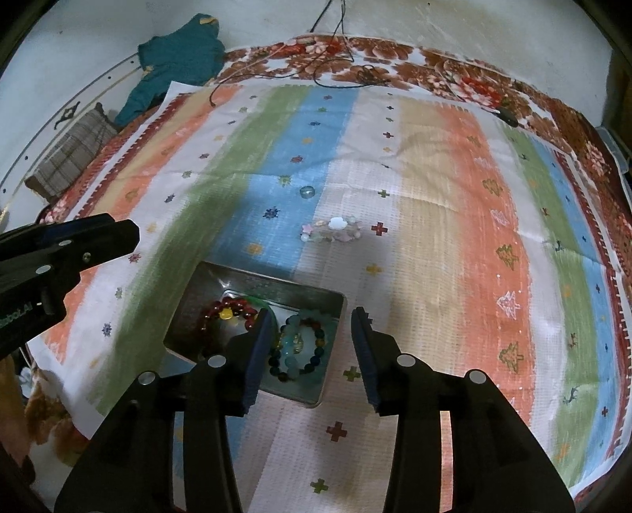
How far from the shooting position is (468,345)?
21.0cm

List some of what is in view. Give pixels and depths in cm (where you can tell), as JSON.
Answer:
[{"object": "striped woven cloth", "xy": [455, 237], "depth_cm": 27.6}, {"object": "multicoloured blue-and-green bead bracelet", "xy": [300, 351]}]

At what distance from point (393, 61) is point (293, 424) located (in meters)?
0.918

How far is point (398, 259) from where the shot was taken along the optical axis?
0.874 feet

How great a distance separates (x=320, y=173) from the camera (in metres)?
0.344

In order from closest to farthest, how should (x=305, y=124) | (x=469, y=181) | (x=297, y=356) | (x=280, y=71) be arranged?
1. (x=297, y=356)
2. (x=469, y=181)
3. (x=305, y=124)
4. (x=280, y=71)

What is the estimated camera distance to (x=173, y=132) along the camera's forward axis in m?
0.476

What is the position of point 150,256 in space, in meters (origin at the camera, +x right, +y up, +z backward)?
(-0.236, 0.001, -0.289)

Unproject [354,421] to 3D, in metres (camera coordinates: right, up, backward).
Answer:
(0.035, -0.149, -0.182)

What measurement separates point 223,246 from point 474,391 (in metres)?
0.296

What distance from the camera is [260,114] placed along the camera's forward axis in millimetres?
460

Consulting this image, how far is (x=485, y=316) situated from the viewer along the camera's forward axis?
224 millimetres

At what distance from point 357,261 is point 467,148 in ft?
1.116

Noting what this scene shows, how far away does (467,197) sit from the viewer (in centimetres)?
30.6

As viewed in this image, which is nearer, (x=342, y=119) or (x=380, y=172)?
(x=380, y=172)

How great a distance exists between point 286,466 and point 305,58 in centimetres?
97.4

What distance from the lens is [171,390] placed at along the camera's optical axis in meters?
0.064

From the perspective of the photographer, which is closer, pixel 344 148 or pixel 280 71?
pixel 344 148
